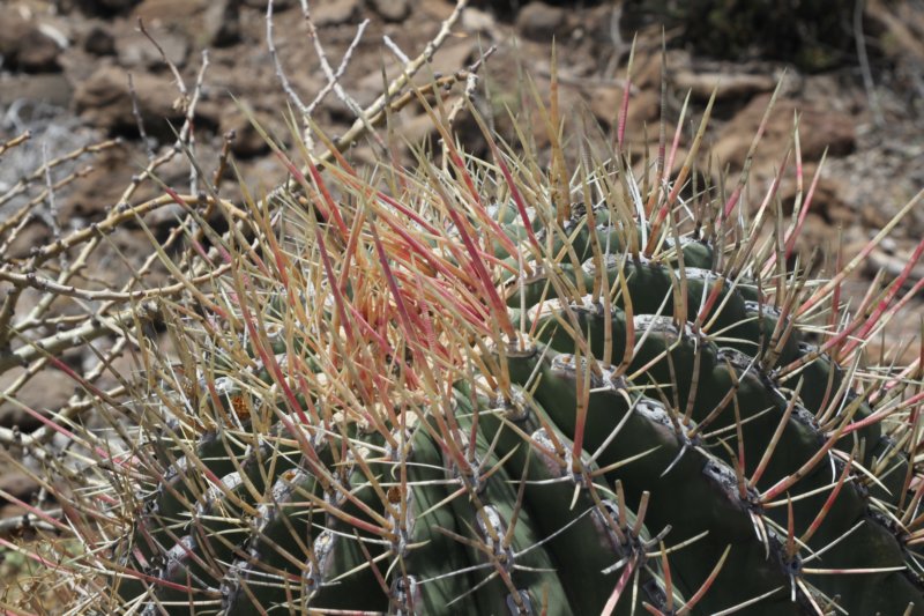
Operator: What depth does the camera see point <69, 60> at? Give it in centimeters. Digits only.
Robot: 196.7
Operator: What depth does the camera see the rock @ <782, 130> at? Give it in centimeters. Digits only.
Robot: 171.6
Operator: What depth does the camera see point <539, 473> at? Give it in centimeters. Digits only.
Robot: 87.1
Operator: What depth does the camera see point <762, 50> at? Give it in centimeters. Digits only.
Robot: 194.8
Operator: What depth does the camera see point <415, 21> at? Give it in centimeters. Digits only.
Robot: 206.4
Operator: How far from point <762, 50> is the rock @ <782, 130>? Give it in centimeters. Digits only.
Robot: 26.5
